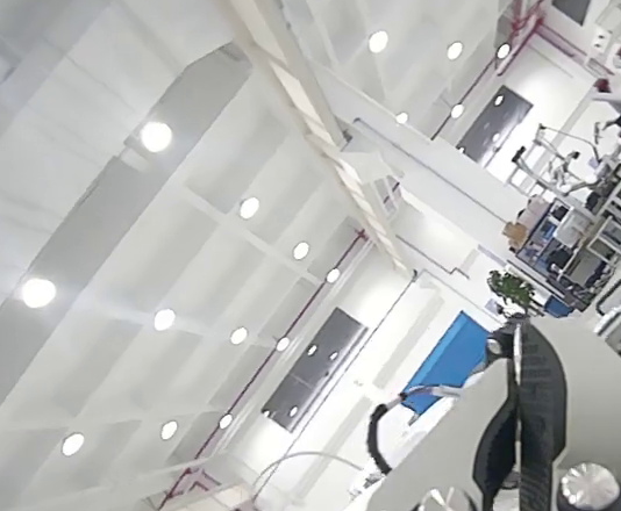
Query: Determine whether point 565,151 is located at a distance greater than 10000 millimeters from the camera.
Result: No
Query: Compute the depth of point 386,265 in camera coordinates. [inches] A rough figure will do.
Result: Maybe 259 inches.
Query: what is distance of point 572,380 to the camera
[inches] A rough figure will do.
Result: Estimated at 4 inches.
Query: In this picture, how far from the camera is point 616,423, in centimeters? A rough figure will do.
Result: About 8 centimeters from the camera.
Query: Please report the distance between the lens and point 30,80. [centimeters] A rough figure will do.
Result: Maybe 335 centimeters.
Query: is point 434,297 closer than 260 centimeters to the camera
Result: No
